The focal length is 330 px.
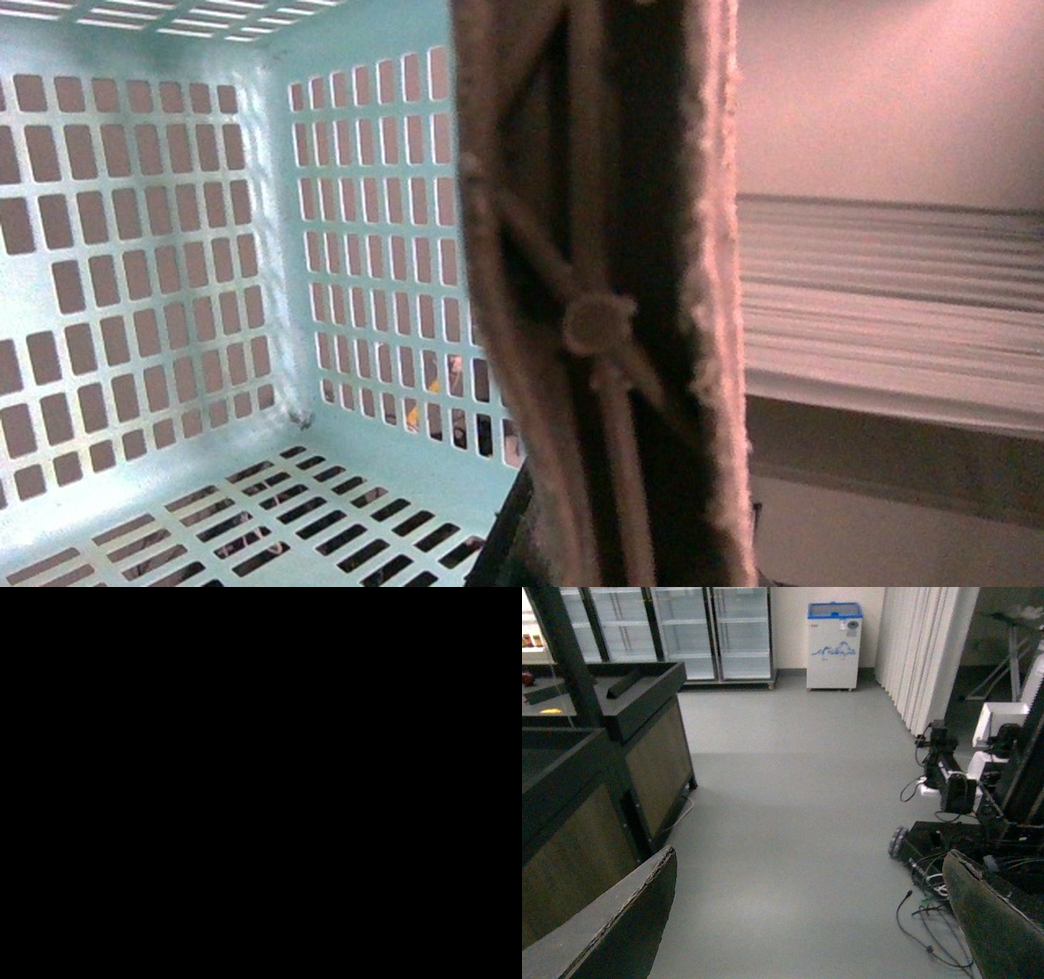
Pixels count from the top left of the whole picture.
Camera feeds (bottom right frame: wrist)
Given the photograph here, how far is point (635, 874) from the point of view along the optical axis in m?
0.083

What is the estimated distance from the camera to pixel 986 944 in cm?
8.2

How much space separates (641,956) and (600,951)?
1.8 centimetres

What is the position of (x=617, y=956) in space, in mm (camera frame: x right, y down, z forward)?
(-36, 37, 70)

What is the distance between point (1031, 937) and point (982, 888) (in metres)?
0.015

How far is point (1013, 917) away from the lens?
7.4 cm

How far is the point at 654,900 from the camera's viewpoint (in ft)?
0.275

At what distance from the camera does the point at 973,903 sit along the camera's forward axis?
0.086 metres

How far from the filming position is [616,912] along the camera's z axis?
7.0 centimetres

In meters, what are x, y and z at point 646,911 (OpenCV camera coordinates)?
(-0.034, 0.031, 0.081)

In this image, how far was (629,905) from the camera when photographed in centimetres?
7.3

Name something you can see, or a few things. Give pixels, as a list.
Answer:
- white chest freezer (833,644)

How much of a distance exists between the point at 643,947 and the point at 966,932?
0.086 meters

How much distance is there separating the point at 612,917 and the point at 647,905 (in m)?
0.013

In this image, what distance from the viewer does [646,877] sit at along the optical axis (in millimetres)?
82
